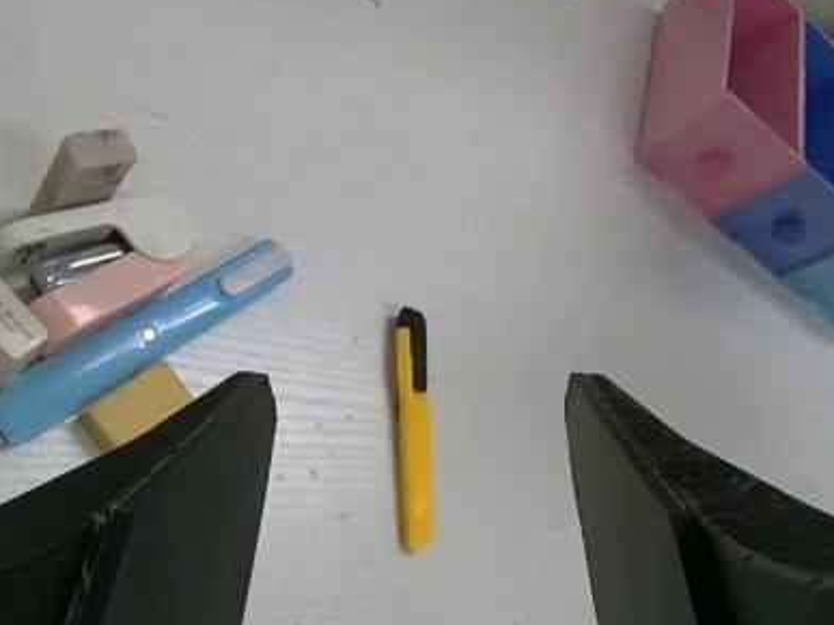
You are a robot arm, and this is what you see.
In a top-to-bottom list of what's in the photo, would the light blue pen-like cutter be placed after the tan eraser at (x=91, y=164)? yes
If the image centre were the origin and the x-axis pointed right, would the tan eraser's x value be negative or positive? negative
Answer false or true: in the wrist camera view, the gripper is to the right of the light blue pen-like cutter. true
